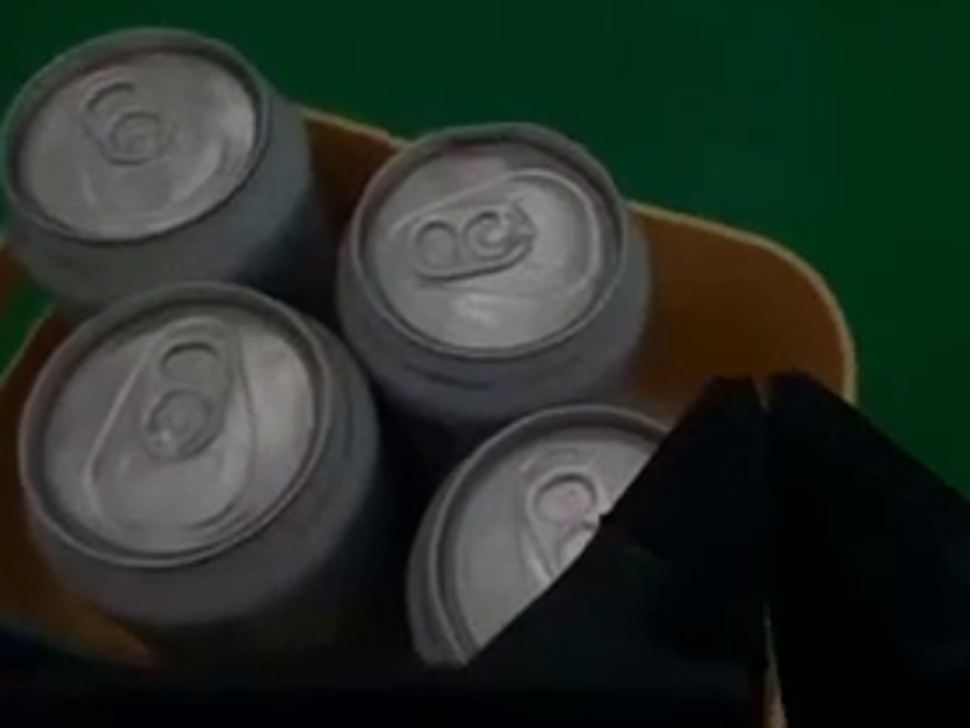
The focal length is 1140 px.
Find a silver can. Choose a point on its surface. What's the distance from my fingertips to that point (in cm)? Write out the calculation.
Where the fingertips would meet: pixel (723, 421), depth ≈ 10.9 cm
Silver can: pixel (523, 502), depth ≈ 20.2 cm
Forward = object depth - fingertip depth = 20.2 - 10.9 = 9.3 cm
Right of the fingertips ≈ -2.6 cm
Down from the fingertips ≈ 3.0 cm
Straight-line distance = √(forward² + right² + down²) = √(9.3² + (-2.6)² + 3.0²) = 10.1 cm
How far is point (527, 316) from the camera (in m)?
0.219
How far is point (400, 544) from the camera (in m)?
0.235
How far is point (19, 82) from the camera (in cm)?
40.2
